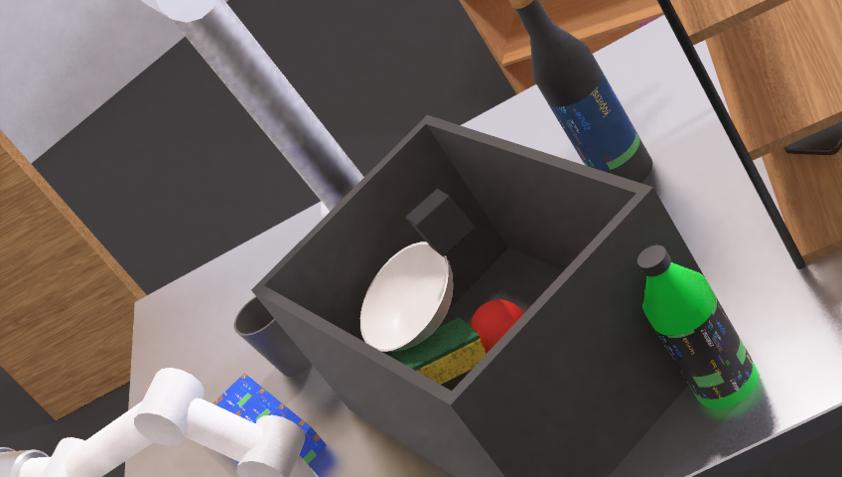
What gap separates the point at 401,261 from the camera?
70.82 inches

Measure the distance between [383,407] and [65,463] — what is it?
1.189 feet

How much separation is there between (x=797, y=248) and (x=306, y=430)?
612mm

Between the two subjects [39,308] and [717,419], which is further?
[39,308]

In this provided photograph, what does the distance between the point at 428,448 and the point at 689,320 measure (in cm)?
35.3

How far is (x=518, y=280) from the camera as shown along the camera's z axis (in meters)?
1.875

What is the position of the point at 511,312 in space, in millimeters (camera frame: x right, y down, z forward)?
(104, 85, 1742)

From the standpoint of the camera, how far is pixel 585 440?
5.062 feet

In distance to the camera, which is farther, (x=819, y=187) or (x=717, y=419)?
(x=819, y=187)

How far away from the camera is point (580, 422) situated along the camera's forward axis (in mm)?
1533

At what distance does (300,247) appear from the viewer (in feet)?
5.772

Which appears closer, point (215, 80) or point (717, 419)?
point (717, 419)

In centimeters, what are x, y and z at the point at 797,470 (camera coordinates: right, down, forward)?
(56.7, 34.9, 229.2)

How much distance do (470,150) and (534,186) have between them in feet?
0.346

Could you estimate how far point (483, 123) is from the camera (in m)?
2.176

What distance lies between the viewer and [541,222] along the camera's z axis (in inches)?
69.89

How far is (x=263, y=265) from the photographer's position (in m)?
2.203
